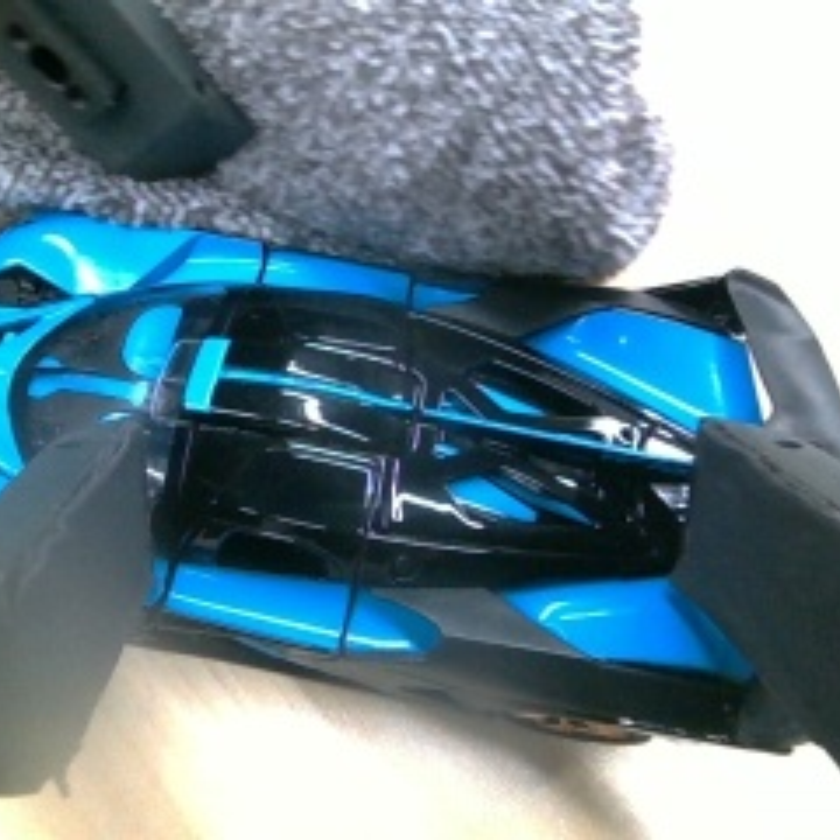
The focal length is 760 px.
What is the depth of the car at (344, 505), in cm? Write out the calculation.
Actual size: about 6.3 cm
Edges: (330, 674), (365, 262)
Size in the image = sqrt((365 - 330)^2 + (674 - 262)^2) = 413 px
Distance = focal length * actual size / size in the image = 760 * 6.3 / 413 = 11.6 cm
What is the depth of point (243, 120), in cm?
11.4
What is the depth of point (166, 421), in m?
0.096
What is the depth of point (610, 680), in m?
0.082
